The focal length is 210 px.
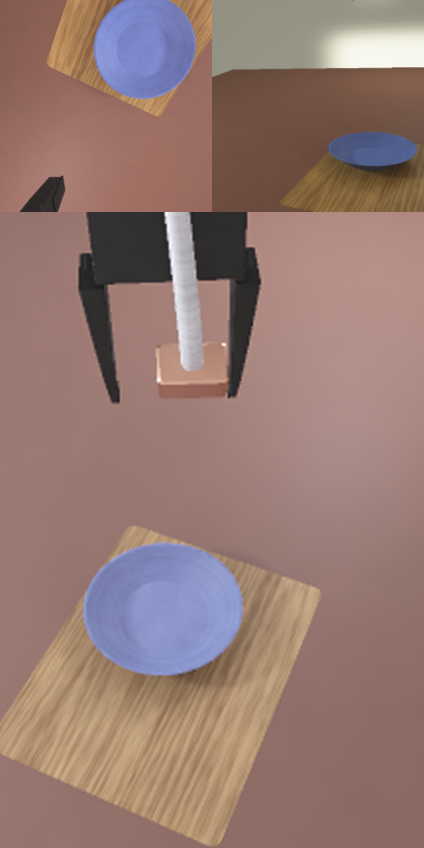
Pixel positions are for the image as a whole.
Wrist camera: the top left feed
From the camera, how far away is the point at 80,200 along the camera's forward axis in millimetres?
522

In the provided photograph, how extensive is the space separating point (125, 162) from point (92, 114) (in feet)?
0.440

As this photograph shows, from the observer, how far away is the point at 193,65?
357 mm

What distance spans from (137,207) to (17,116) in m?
0.349

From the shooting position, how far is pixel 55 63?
38.0 centimetres

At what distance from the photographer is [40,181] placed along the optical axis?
504 mm

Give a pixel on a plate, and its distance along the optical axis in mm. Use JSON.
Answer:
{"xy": [144, 47], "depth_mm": 348}

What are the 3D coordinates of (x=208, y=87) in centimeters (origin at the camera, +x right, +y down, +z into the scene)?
(18.8, -3.4, 37.1)

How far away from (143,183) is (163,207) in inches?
3.69

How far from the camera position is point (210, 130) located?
16.05 inches

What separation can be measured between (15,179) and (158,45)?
16.86 inches

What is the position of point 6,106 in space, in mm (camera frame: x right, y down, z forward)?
(-190, 2, 428)

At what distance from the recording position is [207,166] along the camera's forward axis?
44.7 cm

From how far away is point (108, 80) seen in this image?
359mm

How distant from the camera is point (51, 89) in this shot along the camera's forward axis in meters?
0.403
